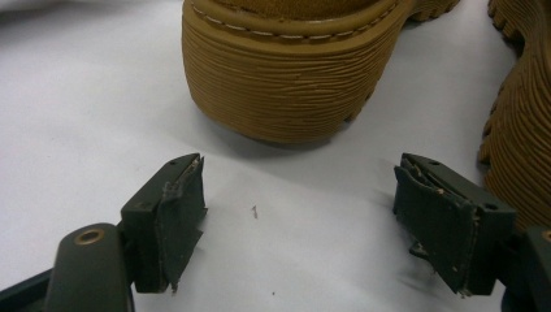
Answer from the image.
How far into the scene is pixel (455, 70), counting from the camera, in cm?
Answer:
15.8 cm.
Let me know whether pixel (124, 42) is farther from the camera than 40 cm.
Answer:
No.
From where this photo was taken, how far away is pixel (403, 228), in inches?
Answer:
4.0 in.
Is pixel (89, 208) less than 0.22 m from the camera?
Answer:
Yes.
